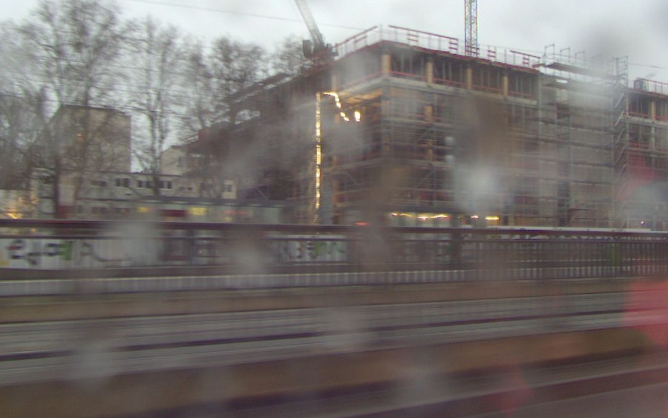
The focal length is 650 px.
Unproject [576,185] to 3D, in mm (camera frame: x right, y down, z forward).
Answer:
(27766, -2533, 79107)

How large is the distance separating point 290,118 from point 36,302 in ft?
135

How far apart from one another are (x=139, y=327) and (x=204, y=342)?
119 centimetres

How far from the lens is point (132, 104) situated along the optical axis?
50732 millimetres

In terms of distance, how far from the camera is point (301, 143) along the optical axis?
53093mm

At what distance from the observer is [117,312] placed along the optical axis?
10009 mm

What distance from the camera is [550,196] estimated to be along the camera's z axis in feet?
250

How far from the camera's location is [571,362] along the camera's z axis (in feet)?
23.0

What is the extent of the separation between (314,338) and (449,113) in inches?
285

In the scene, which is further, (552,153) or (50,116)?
(552,153)

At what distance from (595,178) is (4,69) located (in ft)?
216

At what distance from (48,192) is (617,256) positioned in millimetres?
59528

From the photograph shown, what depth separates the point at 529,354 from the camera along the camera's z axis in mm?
6736

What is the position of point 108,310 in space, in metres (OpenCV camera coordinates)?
(-3.57, 1.54, 9.96)

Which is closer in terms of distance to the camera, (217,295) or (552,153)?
(217,295)

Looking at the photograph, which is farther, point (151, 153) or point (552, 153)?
point (552, 153)

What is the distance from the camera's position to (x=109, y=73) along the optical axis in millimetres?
11015

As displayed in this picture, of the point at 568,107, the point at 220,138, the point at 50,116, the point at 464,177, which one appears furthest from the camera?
the point at 568,107

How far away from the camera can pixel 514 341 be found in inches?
262

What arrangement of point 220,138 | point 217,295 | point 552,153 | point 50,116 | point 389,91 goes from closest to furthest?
point 217,295 < point 220,138 < point 50,116 < point 389,91 < point 552,153

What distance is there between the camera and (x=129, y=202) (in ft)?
224

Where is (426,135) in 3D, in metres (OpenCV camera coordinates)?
(8.92, -6.87, 65.69)

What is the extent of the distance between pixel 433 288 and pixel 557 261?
22.6 ft
